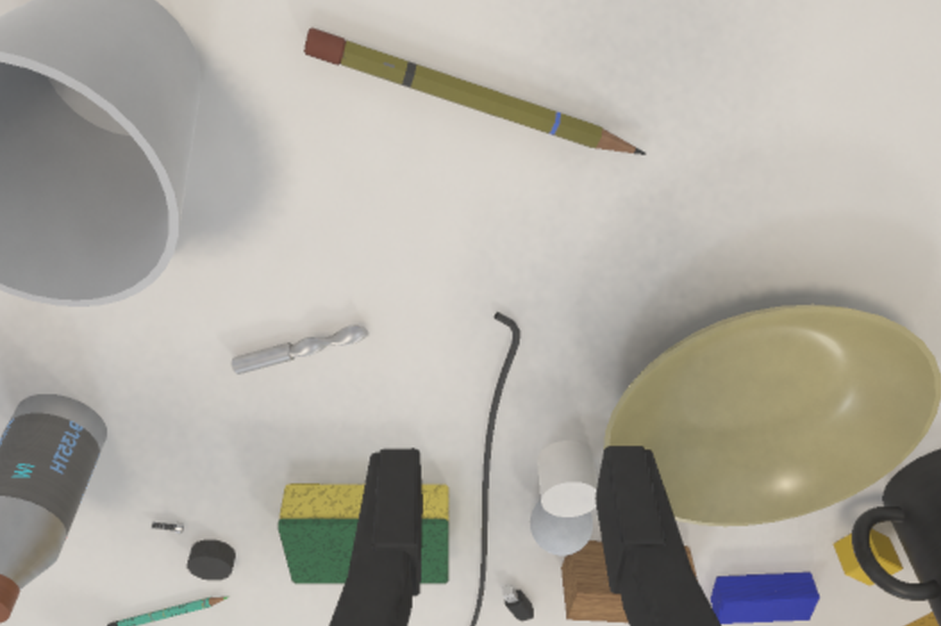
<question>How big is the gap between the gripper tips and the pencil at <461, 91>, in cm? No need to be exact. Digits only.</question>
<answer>21</answer>
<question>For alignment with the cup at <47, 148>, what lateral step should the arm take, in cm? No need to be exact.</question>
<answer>left by 17</answer>
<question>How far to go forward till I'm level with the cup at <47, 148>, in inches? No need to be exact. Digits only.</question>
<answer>8</answer>
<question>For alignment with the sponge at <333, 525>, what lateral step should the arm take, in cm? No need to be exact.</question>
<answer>left by 8</answer>
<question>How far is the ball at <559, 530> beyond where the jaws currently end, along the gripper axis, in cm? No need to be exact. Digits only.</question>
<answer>19</answer>
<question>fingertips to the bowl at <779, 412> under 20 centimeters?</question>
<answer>No</answer>
